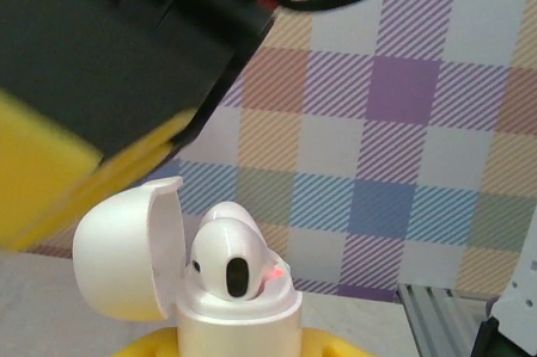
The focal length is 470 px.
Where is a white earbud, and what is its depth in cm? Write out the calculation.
Pixel: (230, 253)
Edge pixels: (193, 240), (263, 275)
Size in the image = √((263 - 193)² + (275 - 240)²) = 78 px
Physical size ≈ 1.2 cm
Distance = focal length × physical size / size in the image = 470 × 1.2 / 78 = 7.2 cm
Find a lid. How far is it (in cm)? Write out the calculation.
Pixel: (129, 251)
Edge pixels: (129, 190), (129, 319)
Size in the image = 319 - 190 = 129 px
Physical size ≈ 2.1 cm
Distance = focal length × physical size / size in the image = 470 × 2.1 / 129 = 7.7 cm
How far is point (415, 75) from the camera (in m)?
0.633
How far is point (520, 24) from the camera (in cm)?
59.7
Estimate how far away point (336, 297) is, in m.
0.679
